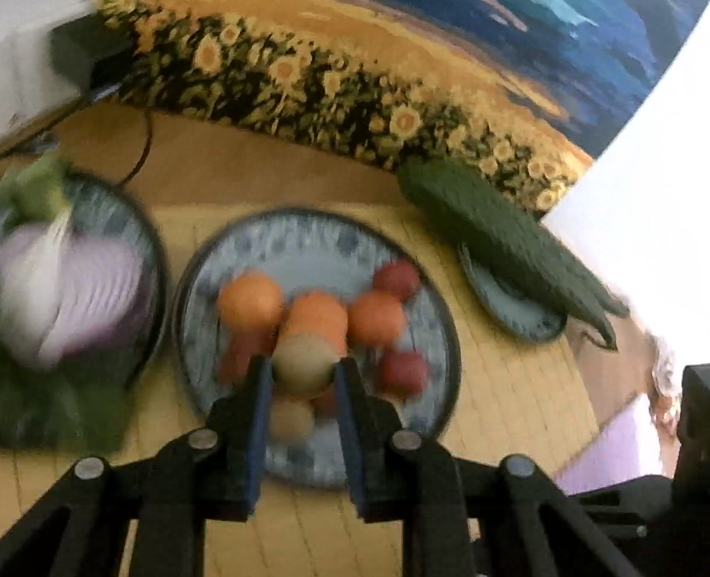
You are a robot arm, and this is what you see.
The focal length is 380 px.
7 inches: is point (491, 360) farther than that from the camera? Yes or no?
Yes
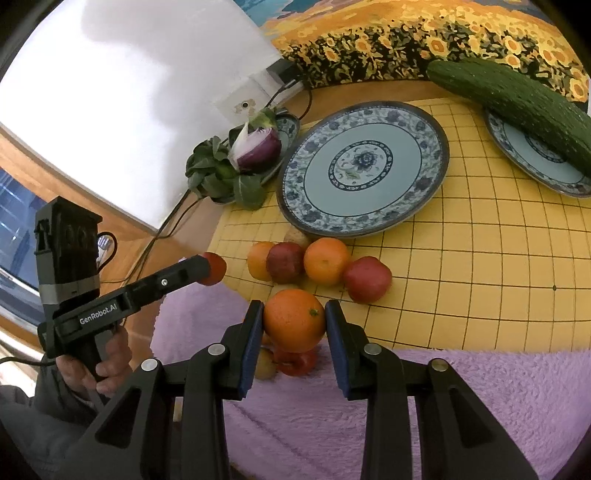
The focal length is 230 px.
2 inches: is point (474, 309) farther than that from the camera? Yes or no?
Yes
